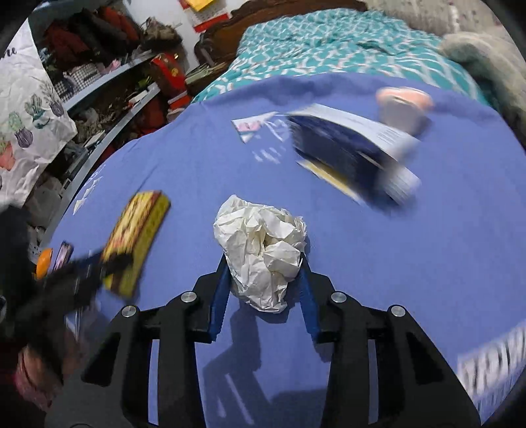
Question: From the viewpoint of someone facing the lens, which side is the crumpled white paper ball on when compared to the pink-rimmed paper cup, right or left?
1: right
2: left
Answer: 1

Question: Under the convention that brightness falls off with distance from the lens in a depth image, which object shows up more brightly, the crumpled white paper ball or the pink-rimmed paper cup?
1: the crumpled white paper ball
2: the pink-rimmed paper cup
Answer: 1

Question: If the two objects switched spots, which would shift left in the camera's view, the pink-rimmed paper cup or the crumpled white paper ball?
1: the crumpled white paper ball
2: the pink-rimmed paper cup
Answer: 2

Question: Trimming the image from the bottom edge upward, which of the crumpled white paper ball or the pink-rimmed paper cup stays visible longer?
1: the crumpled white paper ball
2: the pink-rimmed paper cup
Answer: 2

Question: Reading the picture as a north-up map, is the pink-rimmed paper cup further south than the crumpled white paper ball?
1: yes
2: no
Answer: 2

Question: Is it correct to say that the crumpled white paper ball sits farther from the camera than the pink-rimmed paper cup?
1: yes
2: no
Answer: 2

